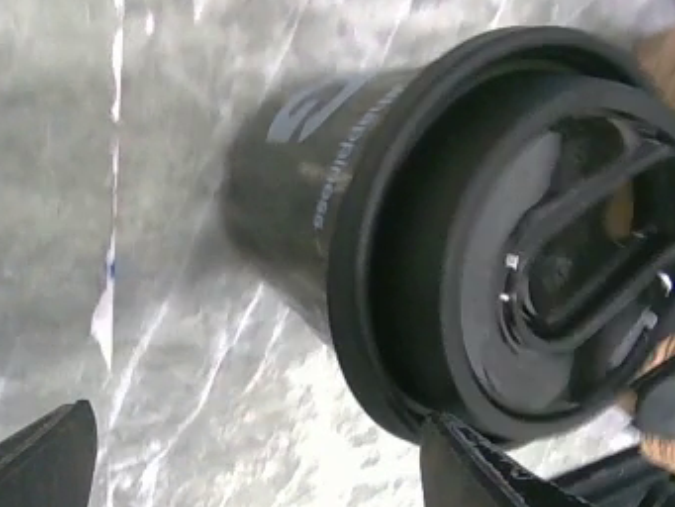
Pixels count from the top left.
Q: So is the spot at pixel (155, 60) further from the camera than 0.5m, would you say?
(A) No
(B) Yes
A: A
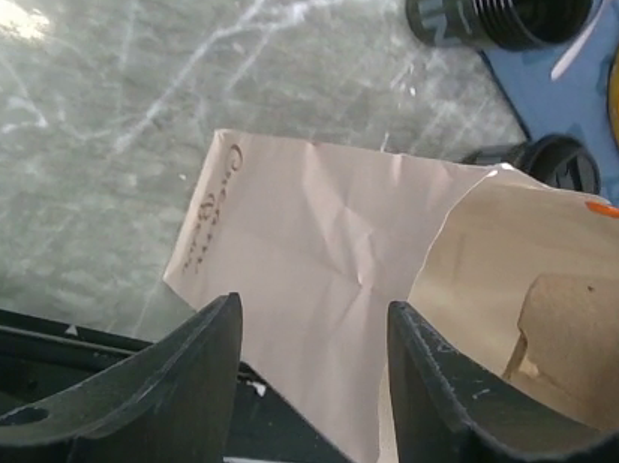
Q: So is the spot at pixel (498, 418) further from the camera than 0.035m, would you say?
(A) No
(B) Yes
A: B
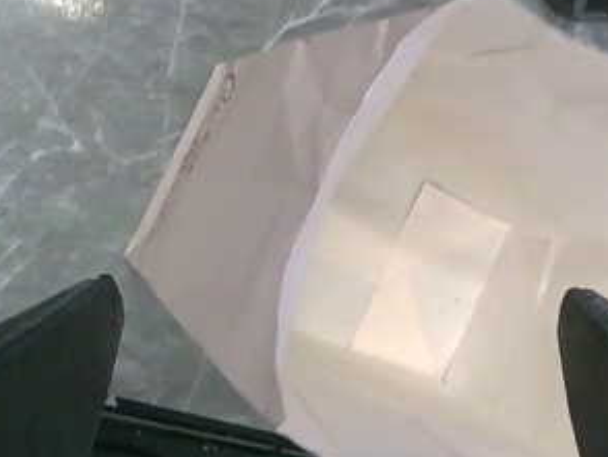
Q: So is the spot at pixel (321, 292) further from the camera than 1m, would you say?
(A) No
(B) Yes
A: A
